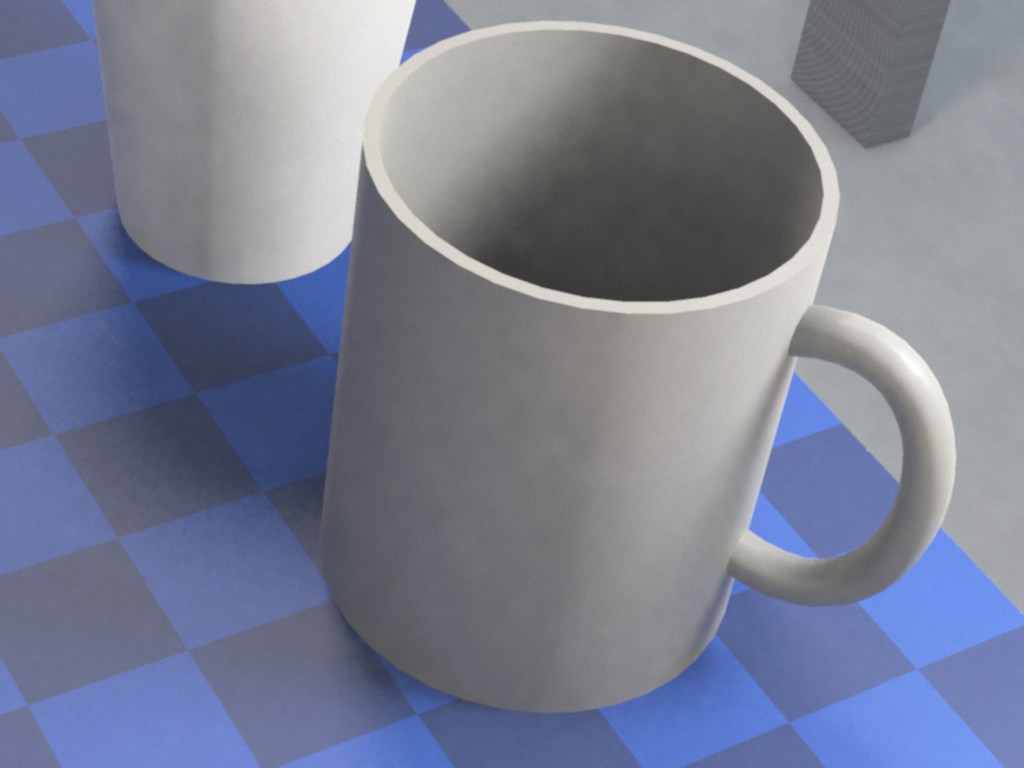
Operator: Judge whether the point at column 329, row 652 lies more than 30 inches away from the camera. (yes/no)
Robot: No.
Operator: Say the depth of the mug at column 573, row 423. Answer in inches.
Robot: Approximately 16.4 inches.
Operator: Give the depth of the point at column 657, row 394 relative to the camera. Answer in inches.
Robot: Estimated at 16.3 inches.
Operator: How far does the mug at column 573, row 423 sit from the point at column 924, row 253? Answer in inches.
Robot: Looks like 67.7 inches.
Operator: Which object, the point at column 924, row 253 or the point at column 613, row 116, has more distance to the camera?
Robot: It would be the point at column 924, row 253.
